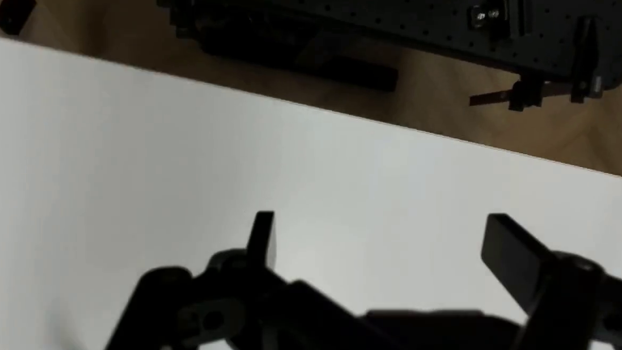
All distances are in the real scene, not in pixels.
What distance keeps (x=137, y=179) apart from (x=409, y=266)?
36.5 cm

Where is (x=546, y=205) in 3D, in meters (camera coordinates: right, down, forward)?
(0.333, 0.043, 0.554)

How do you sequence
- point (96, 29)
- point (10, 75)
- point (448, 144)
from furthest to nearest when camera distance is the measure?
point (96, 29) → point (448, 144) → point (10, 75)

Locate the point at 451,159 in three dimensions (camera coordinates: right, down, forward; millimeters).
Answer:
(186, -21, 519)

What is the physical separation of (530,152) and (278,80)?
927 mm

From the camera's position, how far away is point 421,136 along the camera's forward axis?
50.8 cm

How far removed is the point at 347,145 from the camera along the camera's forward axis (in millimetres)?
491

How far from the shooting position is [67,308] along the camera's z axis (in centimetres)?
46.0

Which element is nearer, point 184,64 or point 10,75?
point 10,75

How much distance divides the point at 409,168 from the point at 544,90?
0.758ft

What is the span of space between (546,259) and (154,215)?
1.398 ft

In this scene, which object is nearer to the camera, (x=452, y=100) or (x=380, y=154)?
(x=380, y=154)

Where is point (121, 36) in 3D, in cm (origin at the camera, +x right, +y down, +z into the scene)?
(-53.8, -39.3, 111.2)

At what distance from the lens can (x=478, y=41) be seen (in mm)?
472

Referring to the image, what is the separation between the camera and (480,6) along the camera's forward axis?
46.1cm

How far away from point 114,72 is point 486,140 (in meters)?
1.238

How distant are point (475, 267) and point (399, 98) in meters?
0.825

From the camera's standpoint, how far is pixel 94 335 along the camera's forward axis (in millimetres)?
470

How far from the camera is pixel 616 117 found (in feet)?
4.728

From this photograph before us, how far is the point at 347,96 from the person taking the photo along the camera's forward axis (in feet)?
4.096

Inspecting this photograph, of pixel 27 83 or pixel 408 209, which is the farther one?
pixel 408 209

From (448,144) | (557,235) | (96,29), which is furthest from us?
(96,29)

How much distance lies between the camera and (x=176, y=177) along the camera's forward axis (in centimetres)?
45.9
